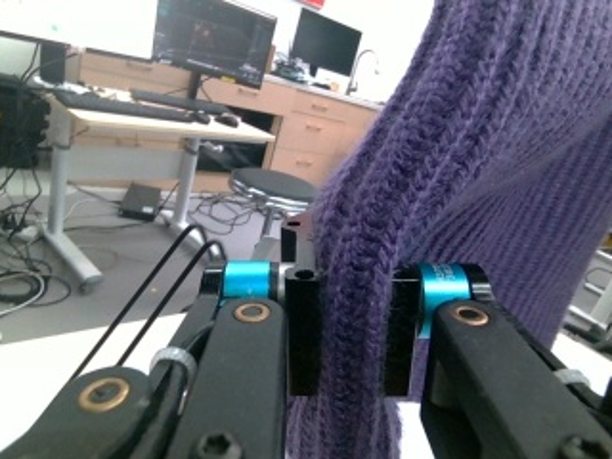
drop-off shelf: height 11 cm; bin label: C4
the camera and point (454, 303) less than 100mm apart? yes
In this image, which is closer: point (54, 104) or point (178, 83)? point (54, 104)
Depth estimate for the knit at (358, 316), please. 81mm
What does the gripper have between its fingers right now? It is holding a piece of purple ribbed knitted fabric.
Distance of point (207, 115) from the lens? 1643mm
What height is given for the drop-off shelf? 11 cm
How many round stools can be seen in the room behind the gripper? There is one round stool.
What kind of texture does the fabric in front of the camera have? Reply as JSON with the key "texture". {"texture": "ribbed knit"}
